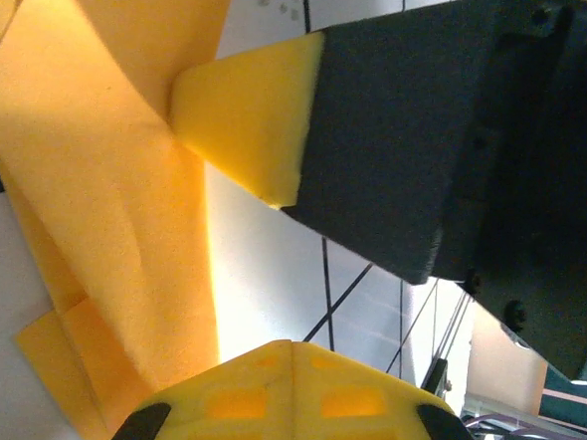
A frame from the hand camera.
Camera distance of the surface at (10, 346)? Round it.
Approximately 7 cm.
what is distance of the surface at (520, 173) to the camera
Round it.
9 cm.
Tell me the distance between the camera and the surface at (77, 289). Round it.
Depth: 8 cm.
